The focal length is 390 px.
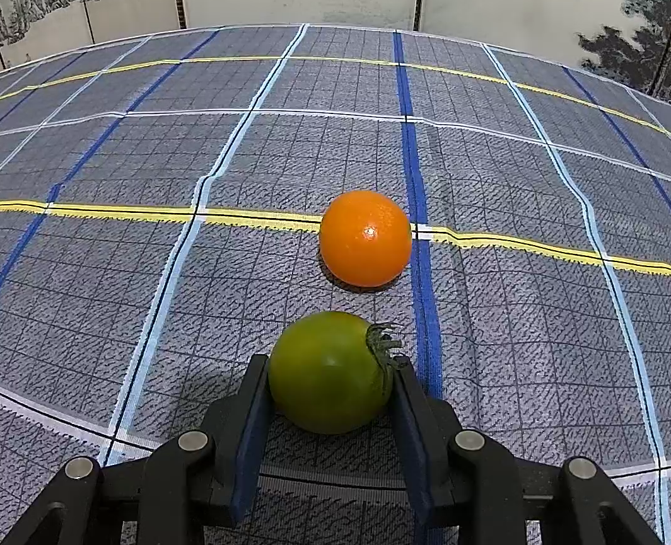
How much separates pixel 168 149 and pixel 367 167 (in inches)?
4.80

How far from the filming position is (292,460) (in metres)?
0.109

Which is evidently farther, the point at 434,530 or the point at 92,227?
the point at 92,227

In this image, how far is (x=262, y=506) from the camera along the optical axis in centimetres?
9.9

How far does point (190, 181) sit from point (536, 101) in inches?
11.09

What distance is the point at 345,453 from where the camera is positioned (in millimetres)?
110

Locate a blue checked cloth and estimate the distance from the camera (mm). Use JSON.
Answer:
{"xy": [519, 194], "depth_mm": 192}

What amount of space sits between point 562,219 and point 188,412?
7.80 inches

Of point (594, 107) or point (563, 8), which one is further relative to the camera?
point (563, 8)

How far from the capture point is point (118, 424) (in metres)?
0.112

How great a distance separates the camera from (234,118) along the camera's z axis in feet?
0.772

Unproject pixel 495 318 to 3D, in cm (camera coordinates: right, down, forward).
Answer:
(6.3, 1.8, 14.2)

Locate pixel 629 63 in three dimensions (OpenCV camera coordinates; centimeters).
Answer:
(55.6, -38.8, 49.1)

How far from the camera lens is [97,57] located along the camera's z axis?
0.363 metres

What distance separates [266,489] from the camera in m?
0.103

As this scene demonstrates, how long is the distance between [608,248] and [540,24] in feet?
2.032

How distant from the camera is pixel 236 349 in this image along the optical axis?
0.436 feet

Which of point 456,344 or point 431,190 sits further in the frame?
point 431,190

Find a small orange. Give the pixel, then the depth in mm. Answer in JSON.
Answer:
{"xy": [364, 239], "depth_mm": 132}

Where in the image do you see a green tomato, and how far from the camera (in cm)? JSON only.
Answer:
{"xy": [328, 373], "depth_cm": 9.6}
